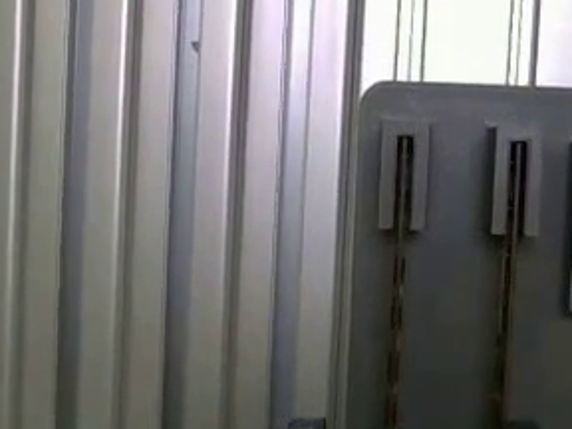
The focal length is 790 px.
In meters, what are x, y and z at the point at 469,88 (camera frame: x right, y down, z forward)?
(0.063, -0.043, 0.262)

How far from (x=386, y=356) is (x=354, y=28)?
0.376ft

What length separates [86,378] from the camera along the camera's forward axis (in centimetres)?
29.4

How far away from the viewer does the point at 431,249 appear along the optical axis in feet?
0.870

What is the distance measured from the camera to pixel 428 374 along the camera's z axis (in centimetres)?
26.9

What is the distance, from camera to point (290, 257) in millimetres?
281

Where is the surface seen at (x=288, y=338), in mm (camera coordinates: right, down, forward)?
(1, 44, 283)

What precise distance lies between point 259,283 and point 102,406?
7.4 centimetres

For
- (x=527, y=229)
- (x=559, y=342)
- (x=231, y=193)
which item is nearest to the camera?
(x=527, y=229)

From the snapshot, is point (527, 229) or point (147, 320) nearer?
point (527, 229)

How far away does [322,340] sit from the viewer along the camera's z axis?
0.281 metres

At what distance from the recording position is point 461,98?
0.262 m

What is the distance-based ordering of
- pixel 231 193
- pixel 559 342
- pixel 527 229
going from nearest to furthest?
pixel 527 229, pixel 559 342, pixel 231 193

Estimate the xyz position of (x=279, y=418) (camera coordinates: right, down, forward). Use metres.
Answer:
(-0.002, 0.073, 0.284)

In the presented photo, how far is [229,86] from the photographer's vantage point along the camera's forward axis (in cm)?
28.0

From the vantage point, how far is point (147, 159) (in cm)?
28.6

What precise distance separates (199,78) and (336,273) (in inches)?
3.32

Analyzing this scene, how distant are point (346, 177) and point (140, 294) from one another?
86 millimetres

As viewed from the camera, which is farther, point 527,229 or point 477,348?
point 477,348

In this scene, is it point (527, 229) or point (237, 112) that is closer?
point (527, 229)

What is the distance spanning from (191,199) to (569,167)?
0.432 feet

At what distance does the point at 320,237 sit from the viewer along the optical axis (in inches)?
10.95

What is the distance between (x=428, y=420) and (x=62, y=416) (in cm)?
13.3
